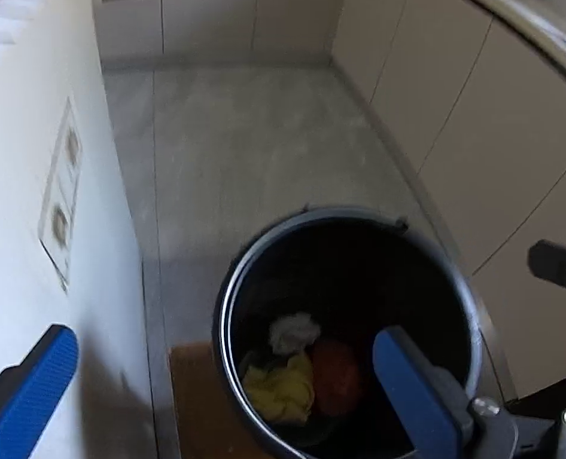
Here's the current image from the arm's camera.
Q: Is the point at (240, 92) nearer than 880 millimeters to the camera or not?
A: No
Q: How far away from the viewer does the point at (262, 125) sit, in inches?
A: 57.2 inches
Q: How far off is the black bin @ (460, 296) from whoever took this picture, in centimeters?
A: 32.0 centimeters
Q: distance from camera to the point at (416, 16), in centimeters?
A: 109.3 centimeters
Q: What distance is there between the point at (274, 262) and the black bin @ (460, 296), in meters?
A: 0.187 meters
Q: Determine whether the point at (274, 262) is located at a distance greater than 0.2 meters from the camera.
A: Yes
